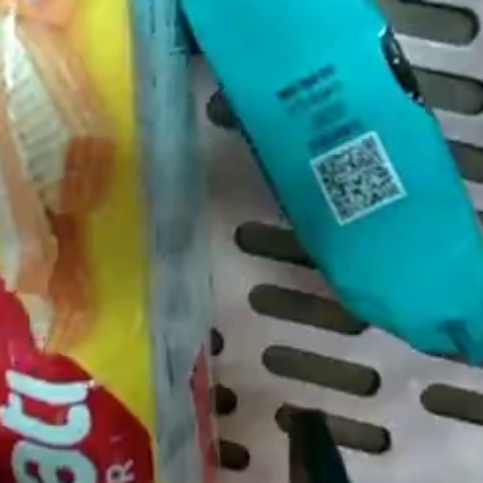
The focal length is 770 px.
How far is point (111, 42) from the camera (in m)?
0.11
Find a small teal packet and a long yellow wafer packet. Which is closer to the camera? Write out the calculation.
Small teal packet: at (337, 137), depth ~ 15.5 cm
Long yellow wafer packet: at (50, 187), depth ~ 11.4 cm
Depths: 11.4 < 15.5
Closer to the camera: long yellow wafer packet
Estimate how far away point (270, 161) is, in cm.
16.1
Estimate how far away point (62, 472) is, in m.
0.12
